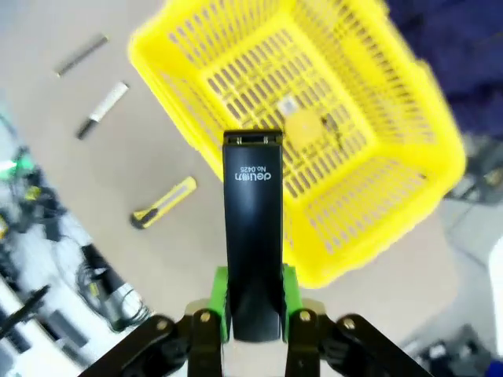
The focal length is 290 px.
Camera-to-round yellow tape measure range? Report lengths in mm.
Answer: 438 millimeters
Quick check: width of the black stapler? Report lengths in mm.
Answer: 24 millimeters
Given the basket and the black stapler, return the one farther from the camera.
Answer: the basket
